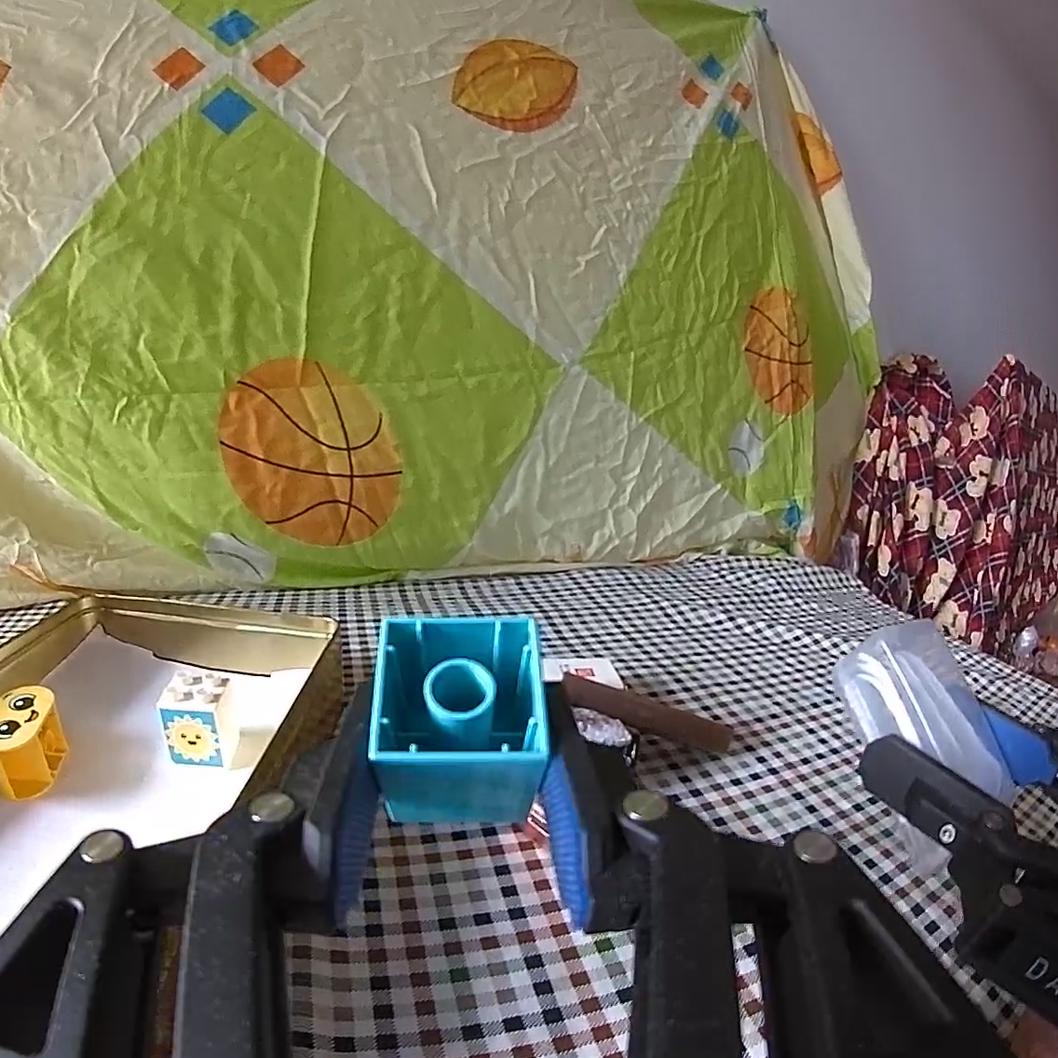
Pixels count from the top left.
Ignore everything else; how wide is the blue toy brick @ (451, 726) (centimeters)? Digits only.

3.2

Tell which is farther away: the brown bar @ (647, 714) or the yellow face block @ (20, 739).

brown bar

